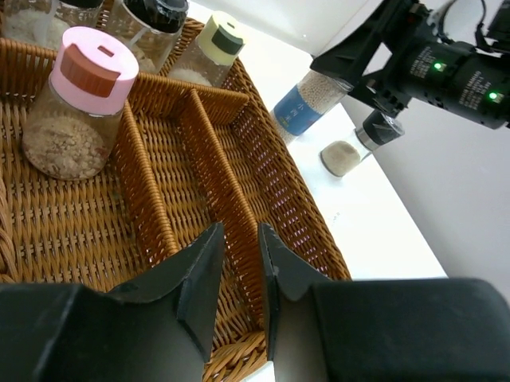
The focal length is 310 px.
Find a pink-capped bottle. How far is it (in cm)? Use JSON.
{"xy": [73, 119], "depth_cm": 21.2}
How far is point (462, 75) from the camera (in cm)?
28.3
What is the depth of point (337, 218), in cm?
49.3
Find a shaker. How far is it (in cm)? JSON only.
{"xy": [205, 61], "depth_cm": 34.2}
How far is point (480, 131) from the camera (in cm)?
63.6
